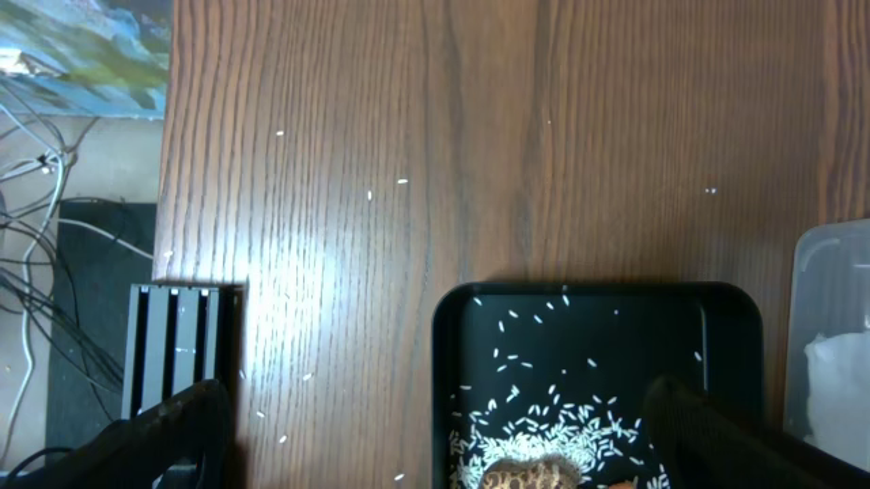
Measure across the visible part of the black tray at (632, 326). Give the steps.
Real size ≈ 18.9 cm
Edges: (432, 385), (761, 385)
Apparent size = 761 - 432 = 329 px
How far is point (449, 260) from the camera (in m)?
0.295
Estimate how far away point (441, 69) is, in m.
0.300
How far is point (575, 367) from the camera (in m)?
0.286
